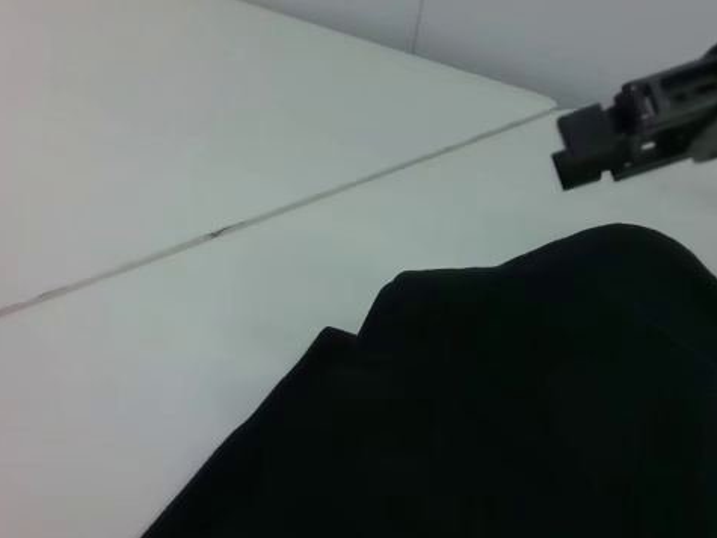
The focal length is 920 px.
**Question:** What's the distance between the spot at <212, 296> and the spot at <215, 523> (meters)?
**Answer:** Around 0.162 m.

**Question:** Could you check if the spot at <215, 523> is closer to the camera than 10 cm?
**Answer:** No

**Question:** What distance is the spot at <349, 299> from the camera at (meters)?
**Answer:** Its depth is about 0.444 m.

